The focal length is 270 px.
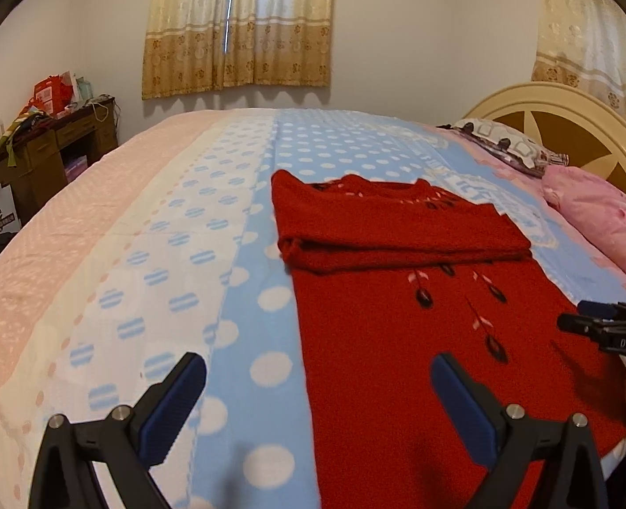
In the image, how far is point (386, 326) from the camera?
0.21 metres

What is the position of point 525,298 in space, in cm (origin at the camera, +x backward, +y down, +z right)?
(-24.8, 4.7, 25.5)

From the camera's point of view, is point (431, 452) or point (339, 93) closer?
point (431, 452)

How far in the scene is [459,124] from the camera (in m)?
1.23

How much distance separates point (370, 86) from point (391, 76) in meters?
0.22

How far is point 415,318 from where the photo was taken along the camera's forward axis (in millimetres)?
223

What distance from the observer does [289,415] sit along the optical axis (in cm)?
15.4

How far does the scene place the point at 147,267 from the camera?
0.872 ft

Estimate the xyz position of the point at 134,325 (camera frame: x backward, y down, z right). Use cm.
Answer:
(-19.9, 6.1, -16.2)

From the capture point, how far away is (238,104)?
1.92 meters

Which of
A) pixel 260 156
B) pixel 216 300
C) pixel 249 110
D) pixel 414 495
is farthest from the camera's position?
pixel 249 110

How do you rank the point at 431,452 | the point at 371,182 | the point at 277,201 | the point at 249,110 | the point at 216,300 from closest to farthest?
the point at 431,452, the point at 216,300, the point at 277,201, the point at 371,182, the point at 249,110

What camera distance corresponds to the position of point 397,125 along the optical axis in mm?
1091

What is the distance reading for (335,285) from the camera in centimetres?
25.7

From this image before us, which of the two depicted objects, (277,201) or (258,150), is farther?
(258,150)

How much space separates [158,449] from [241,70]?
7.393 ft

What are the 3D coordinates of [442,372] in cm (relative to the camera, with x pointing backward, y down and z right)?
(-9.3, 4.7, 5.3)

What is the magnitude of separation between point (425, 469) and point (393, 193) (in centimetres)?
41.2

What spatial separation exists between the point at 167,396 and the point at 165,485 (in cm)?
10.4

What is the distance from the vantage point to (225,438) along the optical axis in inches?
5.35

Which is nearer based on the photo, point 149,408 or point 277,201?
point 149,408

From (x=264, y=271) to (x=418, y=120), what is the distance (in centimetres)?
245.0

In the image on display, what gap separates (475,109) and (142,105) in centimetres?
261.7
